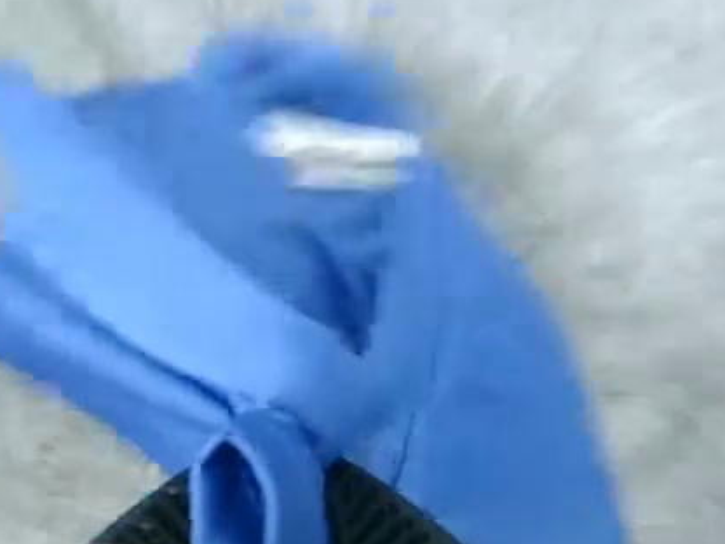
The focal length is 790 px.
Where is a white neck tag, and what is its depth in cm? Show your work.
Pixel: (337, 152)
Edge pixels: (252, 142), (398, 167)
Size in pixels = sqrt((398 - 252)**2 + (167 - 142)**2) = 148 px
Physical size ~ 3.0 cm
Distance = focal length * physical size / size in pixels = 790 * 3.0 / 148 = 16.0 cm
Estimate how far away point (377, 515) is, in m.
0.120
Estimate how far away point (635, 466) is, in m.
0.200
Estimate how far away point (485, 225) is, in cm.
18.0
